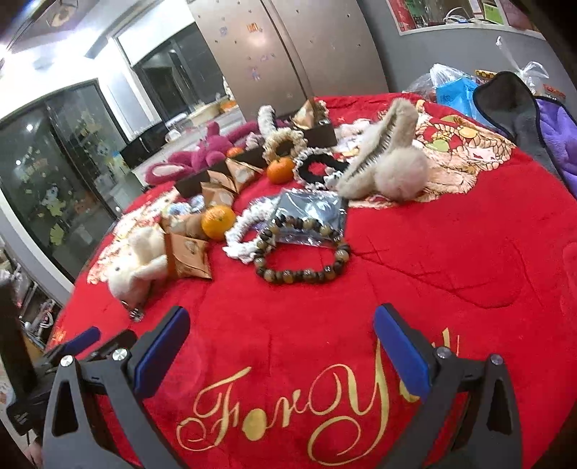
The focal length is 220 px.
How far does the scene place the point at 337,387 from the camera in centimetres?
10.1

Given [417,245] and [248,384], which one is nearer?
[248,384]

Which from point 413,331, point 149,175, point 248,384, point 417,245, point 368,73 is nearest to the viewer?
point 413,331

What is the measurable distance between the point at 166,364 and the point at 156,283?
0.601 feet

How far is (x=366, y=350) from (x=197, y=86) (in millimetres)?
2403

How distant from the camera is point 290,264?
7.24 inches

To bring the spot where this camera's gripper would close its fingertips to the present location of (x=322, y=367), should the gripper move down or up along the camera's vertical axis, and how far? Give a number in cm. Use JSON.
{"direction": "down", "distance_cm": 3.7}

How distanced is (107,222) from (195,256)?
2049 millimetres

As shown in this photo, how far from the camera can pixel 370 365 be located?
103mm

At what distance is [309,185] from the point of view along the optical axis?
255 mm

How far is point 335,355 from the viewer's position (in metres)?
0.116

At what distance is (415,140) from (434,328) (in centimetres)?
26.8

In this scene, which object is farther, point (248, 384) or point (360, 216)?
point (360, 216)

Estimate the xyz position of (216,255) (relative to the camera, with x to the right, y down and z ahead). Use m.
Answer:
(-0.072, 0.016, 0.236)

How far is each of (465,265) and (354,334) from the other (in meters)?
0.094

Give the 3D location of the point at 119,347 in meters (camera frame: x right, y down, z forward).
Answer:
(-0.134, 0.088, 0.129)

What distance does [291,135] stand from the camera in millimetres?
309

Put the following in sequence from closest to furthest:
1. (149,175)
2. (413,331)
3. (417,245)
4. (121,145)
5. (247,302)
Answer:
(413,331)
(417,245)
(247,302)
(149,175)
(121,145)

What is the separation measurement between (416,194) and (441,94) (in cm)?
33.1

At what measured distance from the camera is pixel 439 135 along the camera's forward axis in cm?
23.5

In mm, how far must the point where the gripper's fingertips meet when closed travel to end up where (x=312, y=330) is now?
28

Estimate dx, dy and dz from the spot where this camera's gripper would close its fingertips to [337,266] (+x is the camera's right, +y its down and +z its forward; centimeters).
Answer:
(3.8, -1.8, 2.5)

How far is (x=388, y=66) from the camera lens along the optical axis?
89.1cm

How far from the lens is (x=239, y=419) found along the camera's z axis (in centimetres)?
10.1

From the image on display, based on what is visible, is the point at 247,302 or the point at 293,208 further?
the point at 293,208

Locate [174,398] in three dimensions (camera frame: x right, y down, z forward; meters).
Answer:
(-0.083, 0.120, 0.122)

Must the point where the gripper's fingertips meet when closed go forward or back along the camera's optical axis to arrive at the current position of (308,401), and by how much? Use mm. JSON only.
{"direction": "back", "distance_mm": 30}
